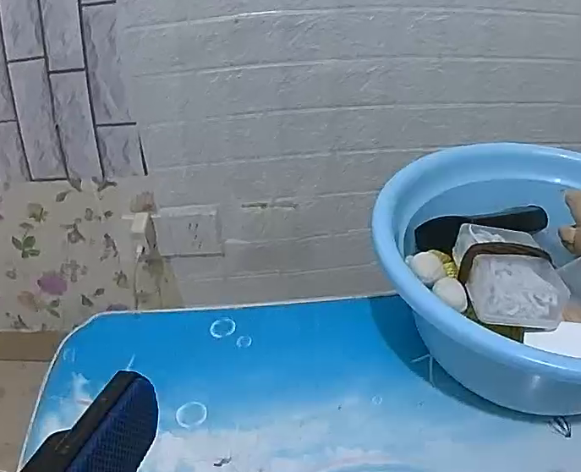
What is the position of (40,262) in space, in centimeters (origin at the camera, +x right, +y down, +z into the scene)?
(-48.5, 5.2, 91.9)

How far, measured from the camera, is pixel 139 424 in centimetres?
10.3

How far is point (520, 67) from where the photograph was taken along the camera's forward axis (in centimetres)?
70.5

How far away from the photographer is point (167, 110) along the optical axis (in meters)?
0.747

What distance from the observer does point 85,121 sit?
0.754 m

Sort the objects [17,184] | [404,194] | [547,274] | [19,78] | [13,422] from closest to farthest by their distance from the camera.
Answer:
[547,274]
[404,194]
[19,78]
[17,184]
[13,422]

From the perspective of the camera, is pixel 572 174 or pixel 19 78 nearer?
pixel 572 174

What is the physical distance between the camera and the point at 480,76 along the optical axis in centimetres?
71.8

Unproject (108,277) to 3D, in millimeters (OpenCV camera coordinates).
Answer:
(-346, 79, 940)

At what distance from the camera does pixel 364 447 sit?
29.6cm

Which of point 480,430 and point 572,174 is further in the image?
point 572,174

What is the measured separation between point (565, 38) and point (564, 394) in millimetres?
633

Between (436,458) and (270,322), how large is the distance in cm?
16.4

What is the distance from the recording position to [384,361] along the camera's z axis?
1.150ft

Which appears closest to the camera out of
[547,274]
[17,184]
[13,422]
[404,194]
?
[547,274]

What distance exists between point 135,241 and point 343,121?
1.255ft

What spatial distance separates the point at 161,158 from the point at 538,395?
668 millimetres

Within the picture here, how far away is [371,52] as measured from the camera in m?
0.699

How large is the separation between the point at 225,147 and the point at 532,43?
1.626ft

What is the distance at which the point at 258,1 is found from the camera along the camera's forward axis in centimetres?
65.5

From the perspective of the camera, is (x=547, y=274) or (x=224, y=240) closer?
(x=547, y=274)

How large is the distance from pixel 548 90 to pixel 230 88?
49.4 centimetres

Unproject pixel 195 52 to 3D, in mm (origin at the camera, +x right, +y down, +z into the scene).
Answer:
(-140, -257, 695)
